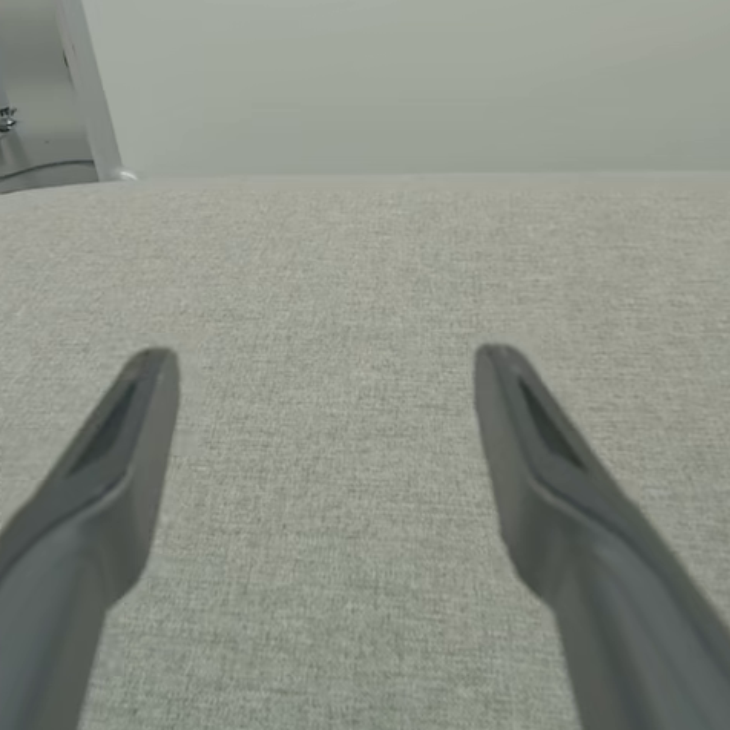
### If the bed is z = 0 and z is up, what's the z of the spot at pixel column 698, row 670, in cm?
11.9

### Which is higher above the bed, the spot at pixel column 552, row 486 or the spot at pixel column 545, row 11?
spot at pixel column 552, row 486

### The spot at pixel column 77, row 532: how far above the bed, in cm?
12.5

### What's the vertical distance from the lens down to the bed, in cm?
18.3

